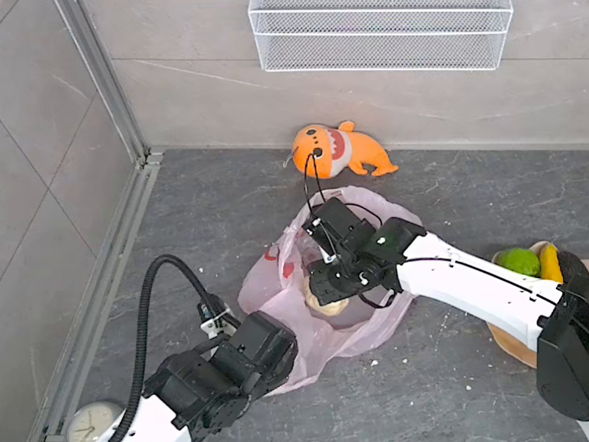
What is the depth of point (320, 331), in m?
0.882
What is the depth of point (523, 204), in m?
1.138
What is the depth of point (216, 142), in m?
1.256
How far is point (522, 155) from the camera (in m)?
1.227
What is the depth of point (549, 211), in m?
1.124
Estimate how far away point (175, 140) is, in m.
1.254
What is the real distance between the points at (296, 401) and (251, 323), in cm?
32.7
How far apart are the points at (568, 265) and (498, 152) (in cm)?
37.2
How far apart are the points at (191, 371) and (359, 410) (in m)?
0.393
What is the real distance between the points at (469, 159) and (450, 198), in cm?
12.9
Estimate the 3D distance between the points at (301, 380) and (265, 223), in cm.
41.0
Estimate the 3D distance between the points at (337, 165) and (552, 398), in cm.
68.6
